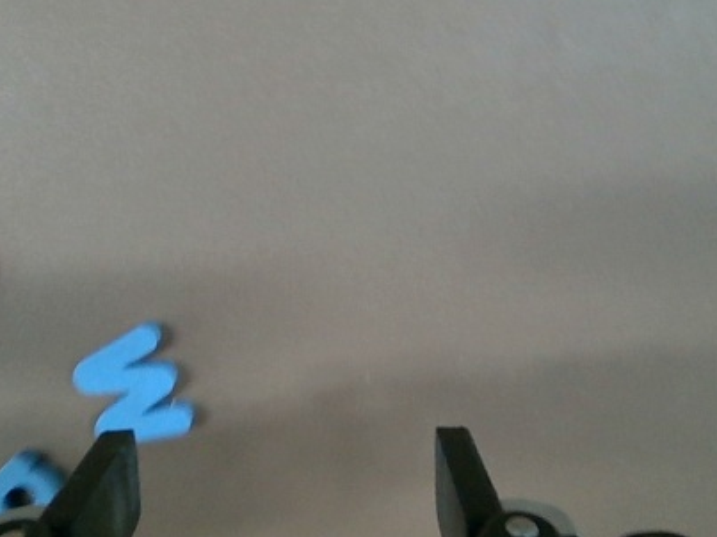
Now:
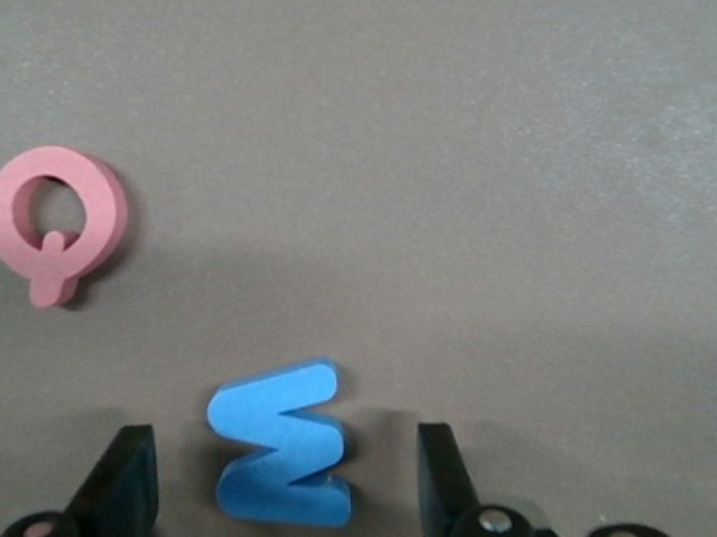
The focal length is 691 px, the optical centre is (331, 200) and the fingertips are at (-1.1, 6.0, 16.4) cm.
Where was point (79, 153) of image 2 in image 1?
out of view
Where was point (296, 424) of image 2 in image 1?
[137, 372]
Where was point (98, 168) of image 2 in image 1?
out of view
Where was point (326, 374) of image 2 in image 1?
[150, 332]
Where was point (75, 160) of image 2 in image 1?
out of view
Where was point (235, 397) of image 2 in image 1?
[90, 365]
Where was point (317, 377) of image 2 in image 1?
[144, 336]
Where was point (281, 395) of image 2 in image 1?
[122, 354]
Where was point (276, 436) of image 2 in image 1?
[125, 384]
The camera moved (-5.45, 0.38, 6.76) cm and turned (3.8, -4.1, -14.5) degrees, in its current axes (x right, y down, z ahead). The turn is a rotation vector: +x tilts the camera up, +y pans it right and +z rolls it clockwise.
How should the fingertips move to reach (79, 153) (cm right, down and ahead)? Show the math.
Same point in image 1: out of view, so can't triangulate
Depth by eye ≈ 16.4 cm
Right of the camera = (x - centre x) · depth / focal length = (79 - 331) · 16.4 / 691 = -6.0 cm
Down from the camera = (y - centre y) · depth / focal length = (153 - 200) · 16.4 / 691 = -1.1 cm
From the fingertips = (right, down, depth) - fingertips = (-6.0, -1.1, 16.4) - (-1.1, 6.0, 16.4) = (-4.9, -7.1, 0.0) cm
Would the fingertips close on that exact spot? no
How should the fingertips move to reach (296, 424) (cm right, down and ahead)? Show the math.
Same point in image 1: (137, 372)
Lens distortion: small
With the camera's turn undone = (137, 372) rotated by (-3.8, 4.1, 14.5) degrees = (144, 369)
Disparity in x = 144 - 296 = -152 px
Pixels from centre = 144 - 331 = -187 px
Depth = (focal length · move right - pixels from centre · move ahead) / disparity = (691 · (-5.45) - (-187) · 6.76) / (-152) = (-3765.95 - (-1264.12)) / (-152) = -2501.83 / (-152) = 16.5 cm
Right of the camera = (x - centre x) · depth / focal length = (296 - 331) · 16.5 / 691 = -0.8 cm
Down from the camera = (y - centre y) · depth / focal length = (424 - 200) · 16.5 / 691 = 5.3 cm
From the fingertips = (right, down, depth) - fingertips = (-0.8, 5.3, 16.5) - (-1.1, 6.0, 16.4) = (0.3, -0.7, 0.1) cm
Would the fingertips close on that exact spot? yes
